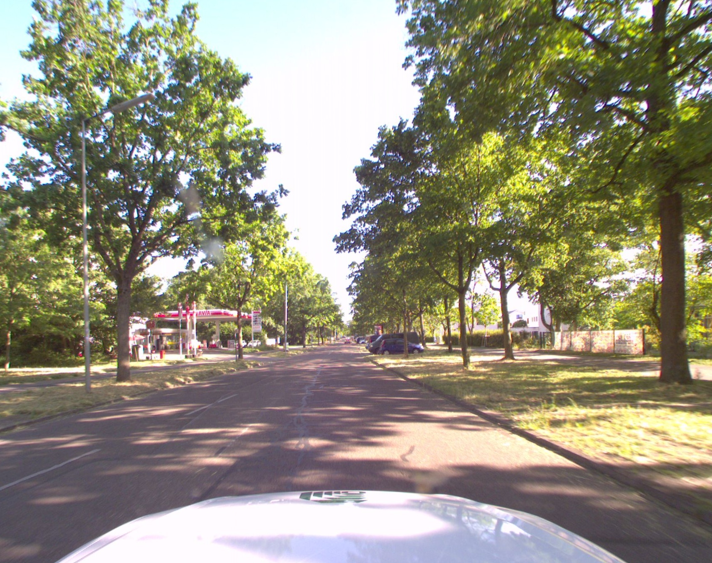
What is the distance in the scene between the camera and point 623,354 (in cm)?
2455

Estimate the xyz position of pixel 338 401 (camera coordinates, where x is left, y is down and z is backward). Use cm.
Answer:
(45, 287, -962)

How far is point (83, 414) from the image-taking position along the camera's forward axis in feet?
31.6

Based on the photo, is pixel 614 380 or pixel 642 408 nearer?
pixel 642 408

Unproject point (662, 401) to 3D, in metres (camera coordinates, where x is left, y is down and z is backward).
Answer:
(-6.47, 2.54, -8.87)

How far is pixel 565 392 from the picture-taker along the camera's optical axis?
9915 mm

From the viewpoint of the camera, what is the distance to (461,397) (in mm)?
9647

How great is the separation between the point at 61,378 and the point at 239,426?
16.7 metres

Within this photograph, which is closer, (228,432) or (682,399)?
(228,432)

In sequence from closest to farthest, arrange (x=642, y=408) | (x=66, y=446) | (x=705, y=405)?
(x=66, y=446) → (x=642, y=408) → (x=705, y=405)

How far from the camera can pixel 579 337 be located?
29.6 metres

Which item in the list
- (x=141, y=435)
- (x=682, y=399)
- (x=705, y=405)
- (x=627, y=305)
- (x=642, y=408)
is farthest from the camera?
(x=627, y=305)

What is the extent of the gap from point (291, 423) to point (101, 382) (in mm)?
11977

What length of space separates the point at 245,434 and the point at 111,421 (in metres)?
4.15

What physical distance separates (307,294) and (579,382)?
39.0 m

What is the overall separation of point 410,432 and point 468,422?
1.39 metres

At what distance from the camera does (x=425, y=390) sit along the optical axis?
1174cm

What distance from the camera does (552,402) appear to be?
8968mm

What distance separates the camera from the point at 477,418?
761 centimetres

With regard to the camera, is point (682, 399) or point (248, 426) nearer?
point (248, 426)

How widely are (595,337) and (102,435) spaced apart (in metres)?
29.1

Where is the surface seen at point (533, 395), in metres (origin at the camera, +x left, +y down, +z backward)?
(-4.11, 2.66, -9.59)

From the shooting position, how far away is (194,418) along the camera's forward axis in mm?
7812
